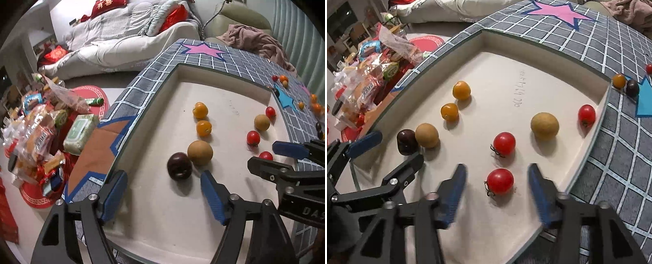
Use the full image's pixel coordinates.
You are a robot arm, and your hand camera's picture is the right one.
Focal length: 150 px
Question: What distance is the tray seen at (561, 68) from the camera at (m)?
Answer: It's 0.166 metres away.

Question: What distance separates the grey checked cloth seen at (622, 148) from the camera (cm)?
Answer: Somewhere near 12.2 centimetres.

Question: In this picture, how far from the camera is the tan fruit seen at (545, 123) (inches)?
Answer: Approximately 5.0 inches.

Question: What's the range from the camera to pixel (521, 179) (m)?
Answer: That's 0.131 metres.

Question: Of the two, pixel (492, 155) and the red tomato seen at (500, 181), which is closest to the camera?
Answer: That's the red tomato seen at (500, 181).

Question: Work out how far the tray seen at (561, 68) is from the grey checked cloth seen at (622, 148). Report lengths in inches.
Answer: Looks like 5.0 inches.

